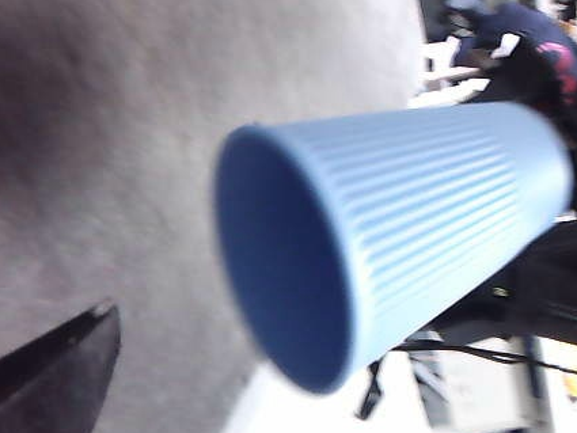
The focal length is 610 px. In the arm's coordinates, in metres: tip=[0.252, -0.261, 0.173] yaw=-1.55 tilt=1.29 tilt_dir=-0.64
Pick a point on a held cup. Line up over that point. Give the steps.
Held cup: pixel (383, 236)
Going straight down, the gripper lands: left of the picture
Error right in the picture ≈ 0.010 m
Error up in the picture ≈ 0.021 m
Picture right, in the arm's axes = (cos(yaw), sin(yaw)) = (cos(-1.55), sin(-1.55)) = (0.021, -1.000)
Picture up, in the arm's axes = (-sin(yaw), cos(yaw)) = (1.000, 0.021)
Move = error right × picture right + error up × picture up = 0.010 × (0.021, -1.000) + 0.021 × (1.000, 0.021) = (0.021, -0.010) m
Target = tip + move = (0.252, -0.261) + (0.021, -0.010) = (0.273, -0.271) m
Distance to move = √(0.021² + (-0.010)²) = 0.023 m
Already lined up (within 0.02 m)? 0.023 ≥ 0.02, so no
